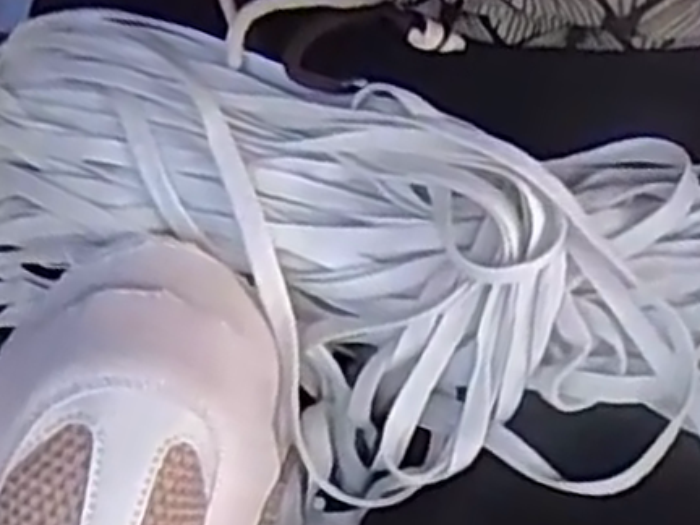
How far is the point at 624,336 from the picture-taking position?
0.34m

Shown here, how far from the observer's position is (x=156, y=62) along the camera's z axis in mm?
378

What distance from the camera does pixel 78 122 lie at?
0.38 meters

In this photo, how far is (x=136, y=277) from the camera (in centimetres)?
33.5

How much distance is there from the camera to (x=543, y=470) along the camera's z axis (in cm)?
33.6

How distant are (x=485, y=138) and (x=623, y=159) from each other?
48 mm

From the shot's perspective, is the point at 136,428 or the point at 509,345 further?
the point at 509,345

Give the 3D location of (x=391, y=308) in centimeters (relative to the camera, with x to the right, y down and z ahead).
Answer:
(1.3, 1.4, 35.1)

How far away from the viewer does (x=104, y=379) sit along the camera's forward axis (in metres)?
0.30

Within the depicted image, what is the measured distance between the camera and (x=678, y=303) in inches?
13.14

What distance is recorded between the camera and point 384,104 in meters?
0.35

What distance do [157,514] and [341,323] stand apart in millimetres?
85

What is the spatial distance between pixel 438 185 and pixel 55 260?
0.12m

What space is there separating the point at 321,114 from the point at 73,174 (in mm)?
84

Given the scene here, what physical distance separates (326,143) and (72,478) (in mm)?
127

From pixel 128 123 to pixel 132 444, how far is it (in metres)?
0.12

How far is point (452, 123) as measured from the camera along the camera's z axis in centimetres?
34.2

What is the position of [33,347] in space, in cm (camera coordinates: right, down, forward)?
(-8.9, 2.4, 32.3)

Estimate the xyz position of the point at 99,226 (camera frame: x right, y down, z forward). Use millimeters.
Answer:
(-80, -12, 367)
